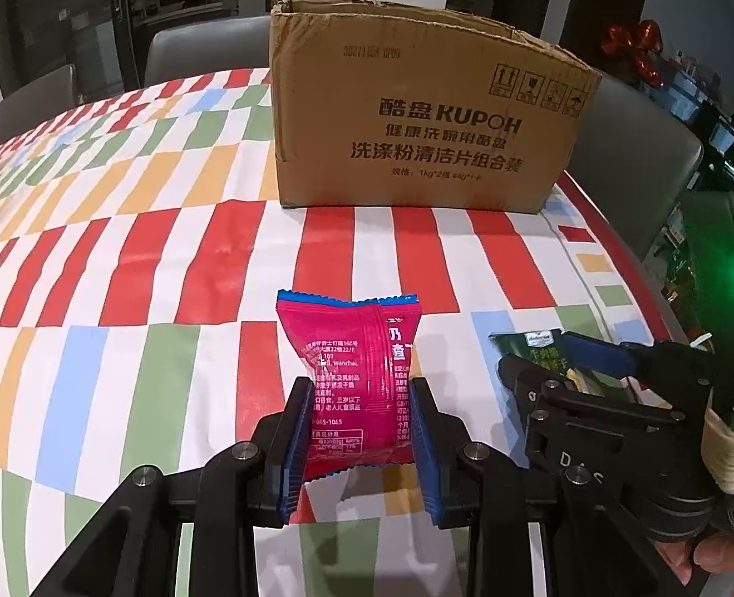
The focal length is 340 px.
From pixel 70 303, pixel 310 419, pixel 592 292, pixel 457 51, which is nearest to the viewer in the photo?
pixel 310 419

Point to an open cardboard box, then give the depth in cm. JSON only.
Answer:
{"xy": [420, 134], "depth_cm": 21.0}

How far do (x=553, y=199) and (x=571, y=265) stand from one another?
9.9 centimetres

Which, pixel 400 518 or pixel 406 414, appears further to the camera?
pixel 400 518

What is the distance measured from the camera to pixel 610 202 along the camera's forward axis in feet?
1.835

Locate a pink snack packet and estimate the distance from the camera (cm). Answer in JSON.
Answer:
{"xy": [359, 357], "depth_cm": 11.5}

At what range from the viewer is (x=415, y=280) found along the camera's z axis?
22.0cm

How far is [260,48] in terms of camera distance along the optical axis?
55.8 centimetres

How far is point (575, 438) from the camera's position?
9.7cm

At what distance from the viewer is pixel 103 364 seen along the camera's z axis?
0.523 ft

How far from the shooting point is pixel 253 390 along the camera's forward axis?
16.5 cm

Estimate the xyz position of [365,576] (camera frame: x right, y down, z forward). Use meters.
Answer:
(0.000, 0.123, 0.115)

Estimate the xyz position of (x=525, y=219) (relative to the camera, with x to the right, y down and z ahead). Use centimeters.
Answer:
(14.2, -7.1, 27.8)

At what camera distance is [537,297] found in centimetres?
22.3

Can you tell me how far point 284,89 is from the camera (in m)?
0.173

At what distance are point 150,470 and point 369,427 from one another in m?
0.070

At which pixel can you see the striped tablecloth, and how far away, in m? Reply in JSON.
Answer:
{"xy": [142, 284], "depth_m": 0.197}

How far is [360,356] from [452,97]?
17.4 centimetres

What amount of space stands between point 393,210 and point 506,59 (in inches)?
5.69

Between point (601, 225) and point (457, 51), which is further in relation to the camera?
point (601, 225)
